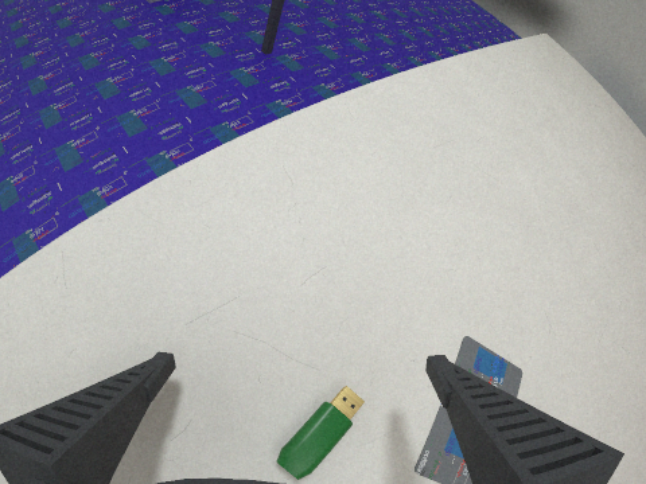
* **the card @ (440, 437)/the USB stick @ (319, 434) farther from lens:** the card
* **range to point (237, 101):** 136.1 cm
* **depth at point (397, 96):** 28.8 cm
